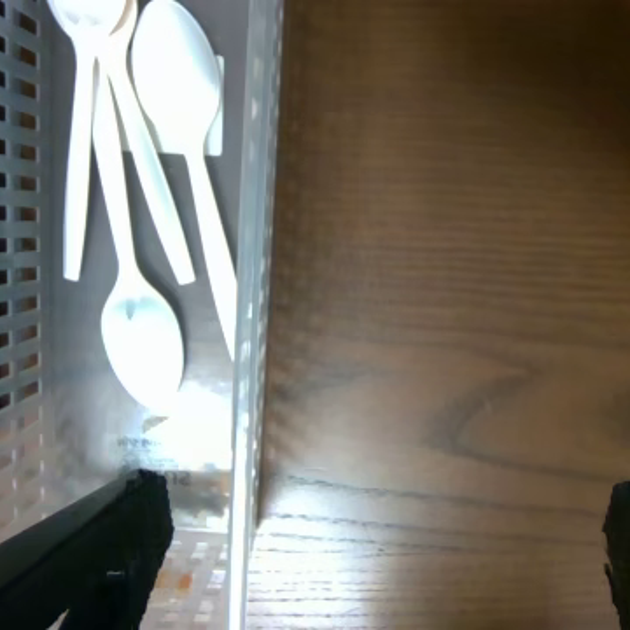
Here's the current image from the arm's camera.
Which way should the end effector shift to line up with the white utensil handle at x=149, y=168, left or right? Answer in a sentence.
Measured against the claw, the white utensil handle at x=149, y=168 lies left.

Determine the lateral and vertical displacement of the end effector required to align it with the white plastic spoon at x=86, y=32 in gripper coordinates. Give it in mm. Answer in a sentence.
To center the white plastic spoon at x=86, y=32 on the tool axis, the gripper moves 130 millimeters to the left and 80 millimeters up.

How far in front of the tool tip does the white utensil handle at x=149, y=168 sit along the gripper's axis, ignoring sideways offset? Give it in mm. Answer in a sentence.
In the pointing direction, the distance still to close between the jaws and the white utensil handle at x=149, y=168 is 191 millimeters.

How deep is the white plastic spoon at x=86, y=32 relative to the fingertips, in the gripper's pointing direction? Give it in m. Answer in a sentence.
The forward distance from the fingertips along the gripper's pointing direction to the white plastic spoon at x=86, y=32 is 0.199 meters.

